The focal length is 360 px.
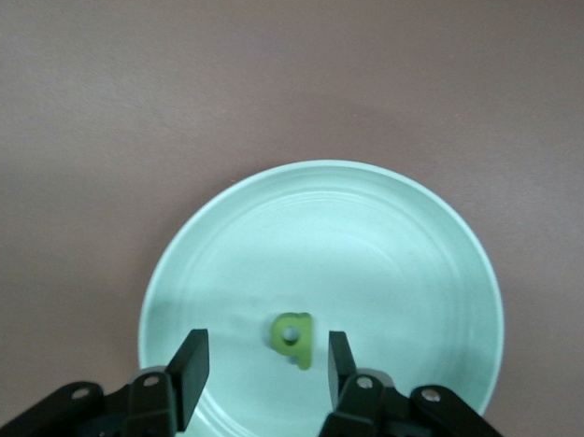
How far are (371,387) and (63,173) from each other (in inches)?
7.78

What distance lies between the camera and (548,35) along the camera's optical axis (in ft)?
0.71

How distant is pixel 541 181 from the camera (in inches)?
8.83

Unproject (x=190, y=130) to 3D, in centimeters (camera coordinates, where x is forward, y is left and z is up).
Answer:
(20.8, 5.9, 5.1)

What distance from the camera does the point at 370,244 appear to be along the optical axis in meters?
0.21

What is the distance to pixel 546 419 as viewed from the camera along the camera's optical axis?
235mm

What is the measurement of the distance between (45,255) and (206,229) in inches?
3.88

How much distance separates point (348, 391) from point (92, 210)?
0.573 feet

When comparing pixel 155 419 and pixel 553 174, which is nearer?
pixel 155 419

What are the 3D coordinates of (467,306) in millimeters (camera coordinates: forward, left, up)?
(210, -103, -52)

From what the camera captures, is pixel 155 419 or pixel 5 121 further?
pixel 5 121

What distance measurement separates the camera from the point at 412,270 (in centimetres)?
21.5

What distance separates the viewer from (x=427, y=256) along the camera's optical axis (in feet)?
0.70

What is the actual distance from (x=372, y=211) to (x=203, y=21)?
0.15 meters

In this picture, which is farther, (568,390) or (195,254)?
(568,390)

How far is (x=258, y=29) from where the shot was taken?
207mm

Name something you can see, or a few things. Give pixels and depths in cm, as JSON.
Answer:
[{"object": "pale mint-green round plate", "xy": [413, 274], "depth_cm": 21.6}]

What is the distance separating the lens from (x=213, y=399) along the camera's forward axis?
21.3 centimetres
